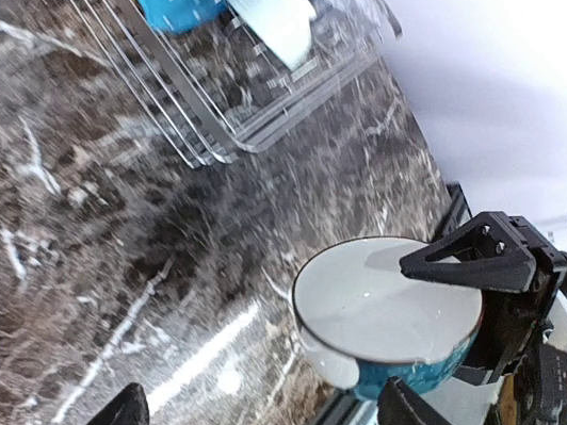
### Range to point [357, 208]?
That's 49.3 cm.

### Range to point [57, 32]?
That's 26.5 cm.

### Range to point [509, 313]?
That's 19.5 cm.

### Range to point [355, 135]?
That's 52.6 cm.

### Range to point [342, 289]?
That's 20.7 cm.

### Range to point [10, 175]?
That's 22.6 cm.

